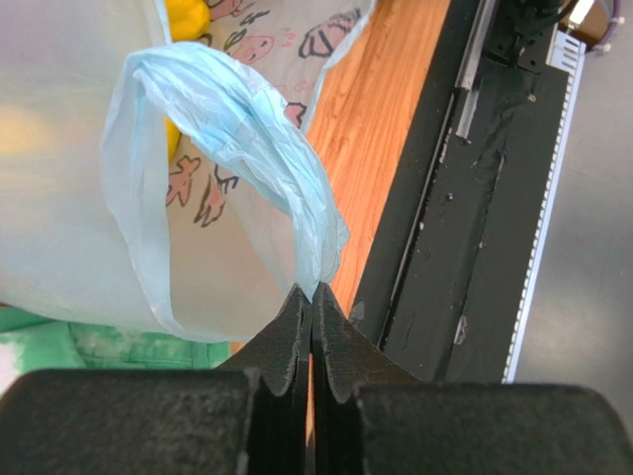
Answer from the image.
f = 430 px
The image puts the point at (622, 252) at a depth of 17.4 inches.
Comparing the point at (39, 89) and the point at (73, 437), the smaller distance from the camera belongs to the point at (73, 437).
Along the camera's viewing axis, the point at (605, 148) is 18.2 inches out.
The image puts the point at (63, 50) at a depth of 11.4 inches.
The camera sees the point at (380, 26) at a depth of 17.4 inches.
